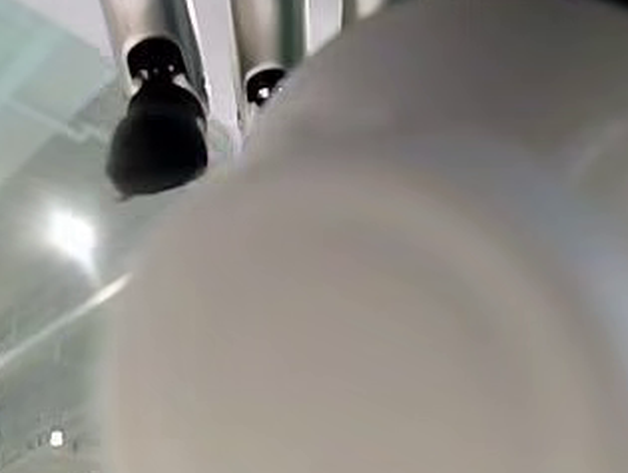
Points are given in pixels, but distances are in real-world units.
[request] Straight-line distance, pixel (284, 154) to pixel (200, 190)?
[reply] 1.0 cm
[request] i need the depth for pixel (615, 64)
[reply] 5.9 cm
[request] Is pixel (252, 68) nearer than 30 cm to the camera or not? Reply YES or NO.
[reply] YES
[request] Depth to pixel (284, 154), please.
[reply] 6.2 cm
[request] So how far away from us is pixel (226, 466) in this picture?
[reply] 6.6 cm
